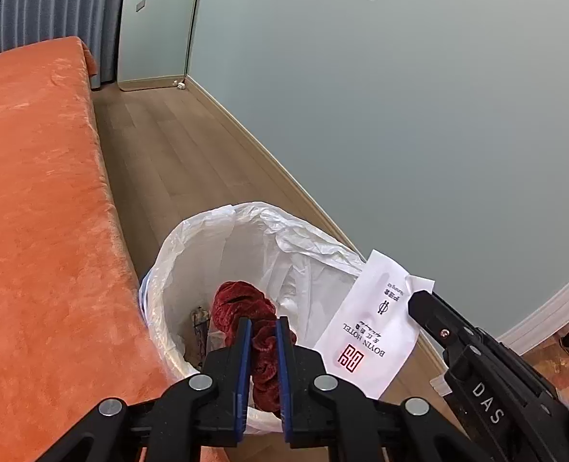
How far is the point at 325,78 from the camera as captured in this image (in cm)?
97.4

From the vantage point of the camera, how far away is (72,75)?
0.580 metres

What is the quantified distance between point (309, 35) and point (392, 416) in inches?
47.38

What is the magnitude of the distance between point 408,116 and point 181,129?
3.639 feet

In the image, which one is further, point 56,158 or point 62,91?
point 62,91

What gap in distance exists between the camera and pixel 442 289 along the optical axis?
83.1 centimetres

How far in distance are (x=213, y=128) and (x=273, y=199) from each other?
59.5 cm

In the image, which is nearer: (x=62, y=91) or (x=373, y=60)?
(x=62, y=91)

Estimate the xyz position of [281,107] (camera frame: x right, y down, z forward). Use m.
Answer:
(-0.008, -0.532, 1.197)

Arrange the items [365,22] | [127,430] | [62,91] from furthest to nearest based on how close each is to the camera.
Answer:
[365,22] > [62,91] > [127,430]

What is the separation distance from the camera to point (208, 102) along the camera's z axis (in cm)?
161.8

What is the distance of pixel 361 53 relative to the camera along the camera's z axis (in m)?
0.828

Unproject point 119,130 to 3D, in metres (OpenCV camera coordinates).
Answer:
(-0.813, -0.519, 1.253)

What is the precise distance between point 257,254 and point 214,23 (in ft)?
5.409

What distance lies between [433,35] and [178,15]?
1632 mm

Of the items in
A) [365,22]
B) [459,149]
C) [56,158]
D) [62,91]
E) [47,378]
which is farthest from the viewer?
[365,22]

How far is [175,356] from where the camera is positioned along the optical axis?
0.204 meters

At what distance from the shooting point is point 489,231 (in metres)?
0.673

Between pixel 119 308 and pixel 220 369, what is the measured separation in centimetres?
22.4

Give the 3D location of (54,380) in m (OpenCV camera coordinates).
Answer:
(-0.198, 0.128, 0.174)

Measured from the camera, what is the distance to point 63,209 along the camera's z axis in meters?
0.301

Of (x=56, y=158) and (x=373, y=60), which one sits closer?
(x=56, y=158)

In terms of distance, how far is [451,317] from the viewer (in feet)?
0.466
